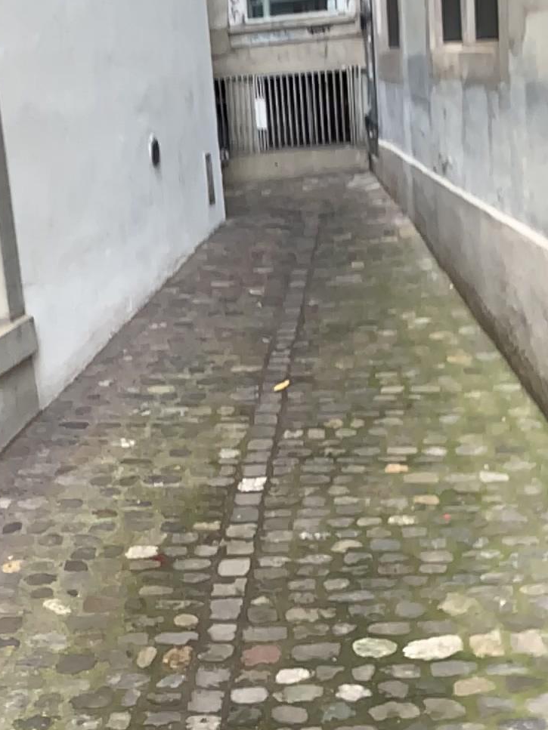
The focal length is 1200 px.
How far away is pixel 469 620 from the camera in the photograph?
2947 millimetres

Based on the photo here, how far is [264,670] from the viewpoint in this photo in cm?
282

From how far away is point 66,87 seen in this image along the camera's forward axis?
483 cm

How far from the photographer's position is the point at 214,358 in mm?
4884

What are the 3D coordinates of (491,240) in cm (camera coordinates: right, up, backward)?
(83, 48, -464)

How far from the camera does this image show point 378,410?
4.28m

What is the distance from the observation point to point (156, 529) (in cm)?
352

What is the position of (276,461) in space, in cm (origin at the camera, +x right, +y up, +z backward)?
(1, -31, -392)

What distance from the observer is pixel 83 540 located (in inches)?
137

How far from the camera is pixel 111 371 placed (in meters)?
4.80

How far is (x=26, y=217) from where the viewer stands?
14.6 ft
